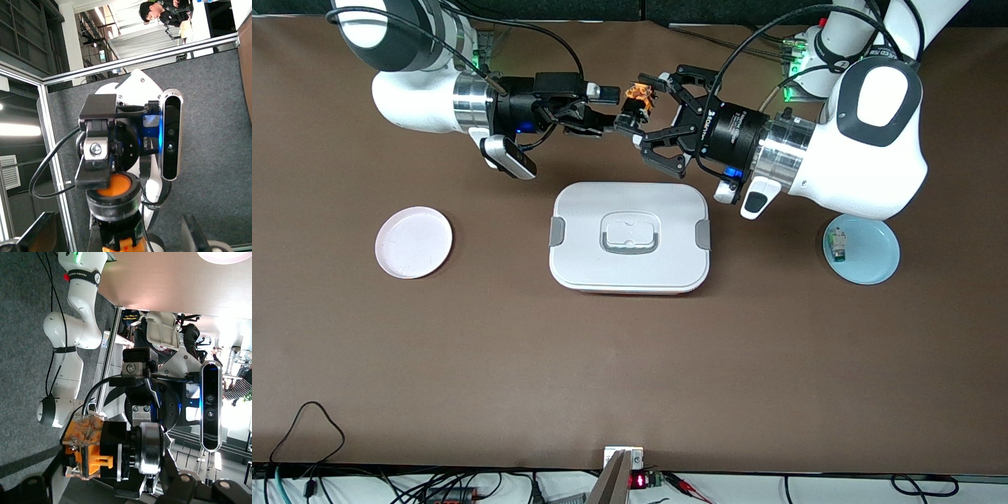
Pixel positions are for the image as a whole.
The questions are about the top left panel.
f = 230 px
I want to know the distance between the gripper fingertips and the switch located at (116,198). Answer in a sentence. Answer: Distance is 27 mm.
